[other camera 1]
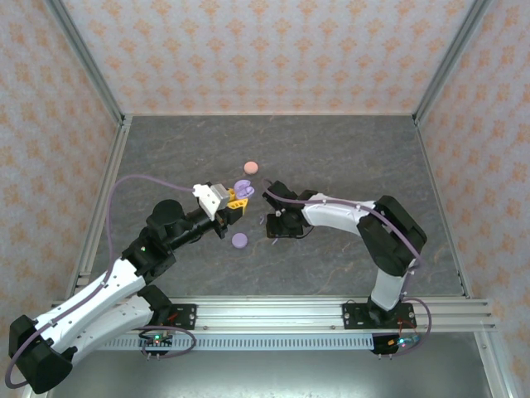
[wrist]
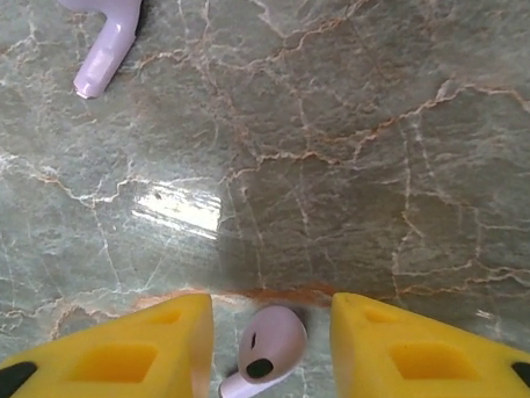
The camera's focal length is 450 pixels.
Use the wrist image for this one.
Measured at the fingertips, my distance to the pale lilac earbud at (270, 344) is 0.007 metres.
